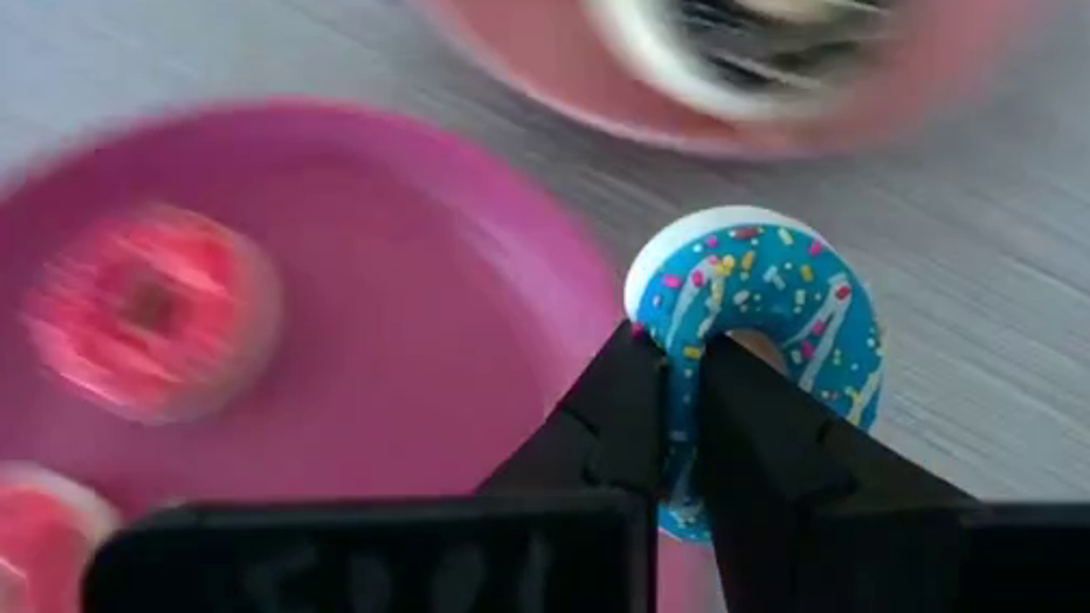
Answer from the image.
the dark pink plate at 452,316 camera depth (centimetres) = 19
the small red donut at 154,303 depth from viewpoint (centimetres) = 17
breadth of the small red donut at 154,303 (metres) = 0.06
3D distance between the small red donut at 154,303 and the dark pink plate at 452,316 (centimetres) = 7
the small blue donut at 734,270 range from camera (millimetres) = 95
